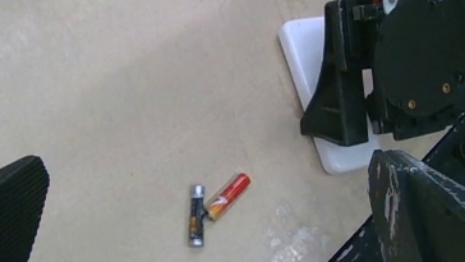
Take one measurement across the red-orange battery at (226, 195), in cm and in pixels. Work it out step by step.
Actual size: about 4.1 cm
Endpoints: (207, 215), (247, 175)
Size in the image = sqrt((247 - 207)^2 + (215 - 175)^2) = 57 px
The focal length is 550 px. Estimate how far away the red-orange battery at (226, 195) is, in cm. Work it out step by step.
Distance = focal length * actual size / size in the image = 550 * 4.1 / 57 = 39.6 cm
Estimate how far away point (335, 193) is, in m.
0.446
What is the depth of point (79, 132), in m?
0.377
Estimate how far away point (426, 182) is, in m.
0.115
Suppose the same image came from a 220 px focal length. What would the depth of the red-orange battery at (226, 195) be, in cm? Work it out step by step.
Distance = focal length * actual size / size in the image = 220 * 4.1 / 57 = 15.8 cm
